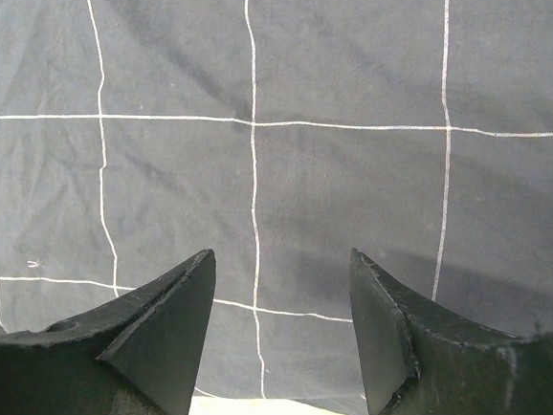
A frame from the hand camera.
Query: how far behind the spot at pixel column 490, row 284, depth-wise, is the spot at pixel column 249, row 338? In cm, please. Number only.
Result: 4.8
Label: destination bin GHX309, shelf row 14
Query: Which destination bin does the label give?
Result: Bin GHX309
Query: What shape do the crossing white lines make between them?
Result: They make roughly square or rectangular boxes.
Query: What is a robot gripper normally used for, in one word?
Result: Grasping
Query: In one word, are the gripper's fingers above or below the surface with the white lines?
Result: Above
